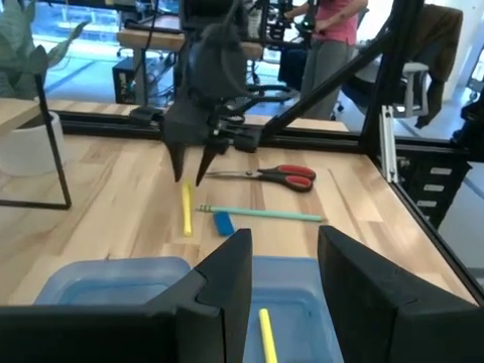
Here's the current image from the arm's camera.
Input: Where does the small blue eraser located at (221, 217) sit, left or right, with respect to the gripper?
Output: Left.
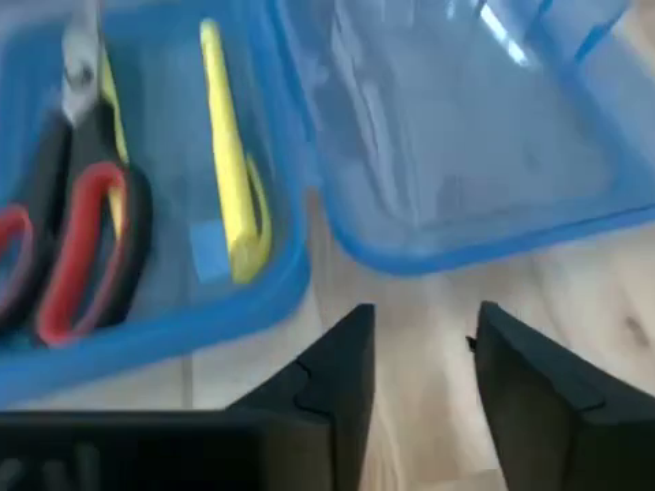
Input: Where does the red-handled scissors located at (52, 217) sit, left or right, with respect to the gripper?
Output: Left.
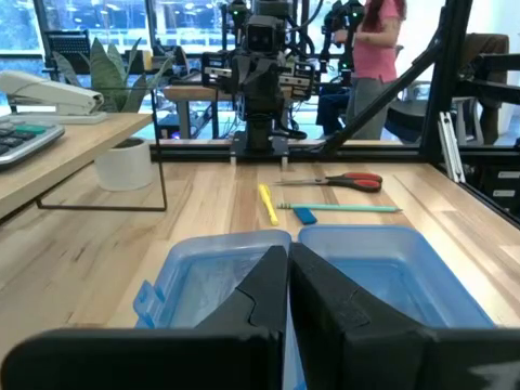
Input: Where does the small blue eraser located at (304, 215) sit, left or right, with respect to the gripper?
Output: Right.
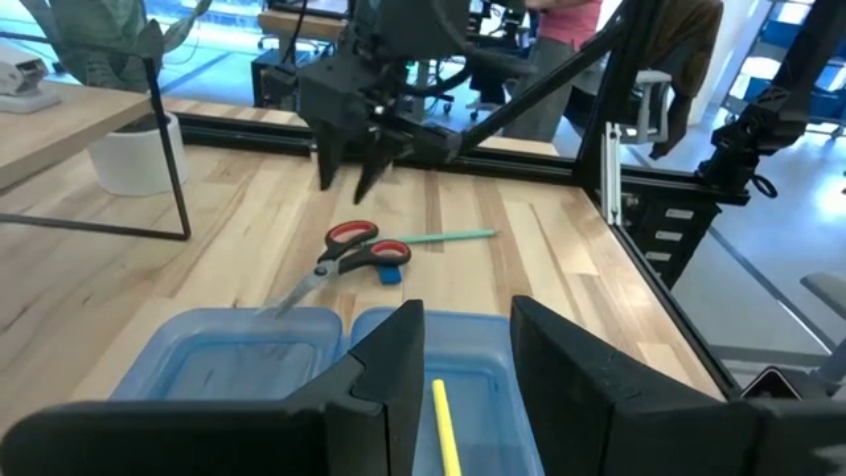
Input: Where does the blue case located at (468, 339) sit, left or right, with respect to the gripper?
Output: Right.
